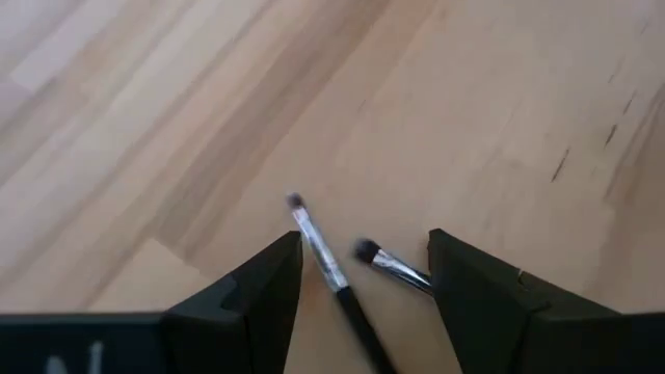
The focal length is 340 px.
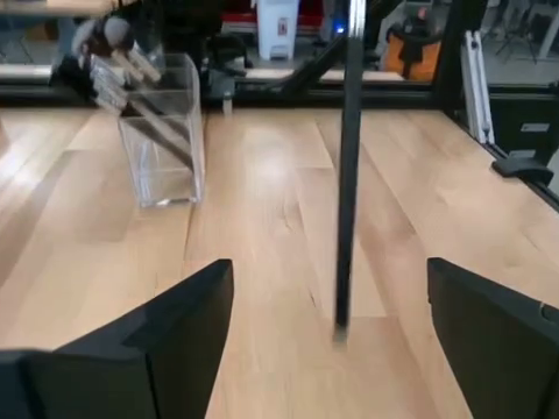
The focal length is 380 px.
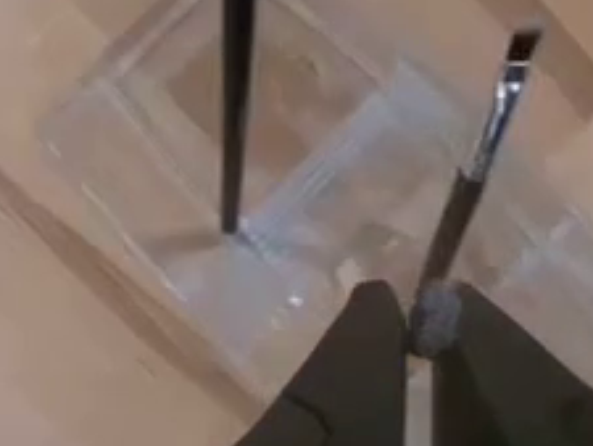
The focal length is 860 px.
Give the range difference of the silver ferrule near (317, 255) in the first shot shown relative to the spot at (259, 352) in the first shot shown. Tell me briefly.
By about 46 mm.
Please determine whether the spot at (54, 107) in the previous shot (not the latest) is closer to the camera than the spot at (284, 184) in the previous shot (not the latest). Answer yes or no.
No.
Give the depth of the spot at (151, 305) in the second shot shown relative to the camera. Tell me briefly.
77 mm, roughly.
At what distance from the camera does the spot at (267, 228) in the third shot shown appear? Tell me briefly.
Approximately 244 mm.
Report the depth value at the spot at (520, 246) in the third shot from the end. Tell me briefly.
Maybe 106 mm.
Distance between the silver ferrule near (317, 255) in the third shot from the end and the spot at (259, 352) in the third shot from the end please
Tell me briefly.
Around 48 mm.
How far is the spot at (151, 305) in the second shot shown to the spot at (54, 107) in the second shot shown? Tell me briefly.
About 511 mm, straight-line.
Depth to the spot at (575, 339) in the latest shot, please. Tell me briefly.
Looks like 262 mm.
